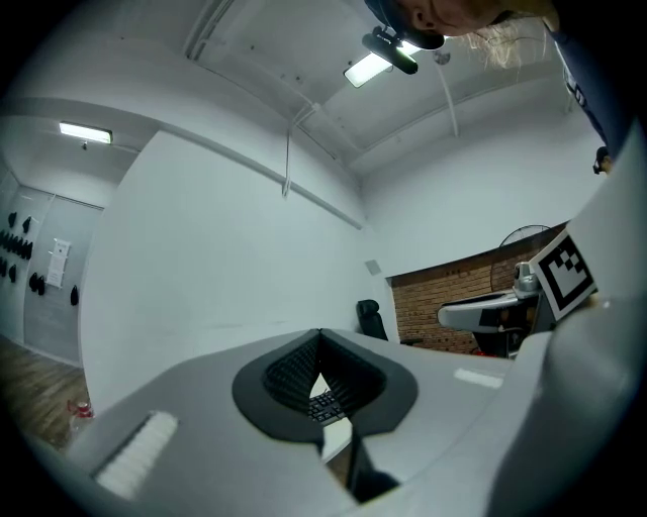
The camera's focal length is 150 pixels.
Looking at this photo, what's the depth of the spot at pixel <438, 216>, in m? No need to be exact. 1.6 m
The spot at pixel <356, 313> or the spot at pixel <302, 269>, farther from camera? the spot at pixel <356, 313>
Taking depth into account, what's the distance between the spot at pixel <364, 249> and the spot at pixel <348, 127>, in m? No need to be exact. 1.7 m
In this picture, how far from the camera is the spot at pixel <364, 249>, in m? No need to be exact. 2.0 m
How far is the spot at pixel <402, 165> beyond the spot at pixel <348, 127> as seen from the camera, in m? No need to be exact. 0.3 m
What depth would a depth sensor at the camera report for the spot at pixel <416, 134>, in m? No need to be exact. 1.7 m
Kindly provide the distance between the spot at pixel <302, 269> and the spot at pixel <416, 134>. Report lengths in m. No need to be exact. 2.5 m
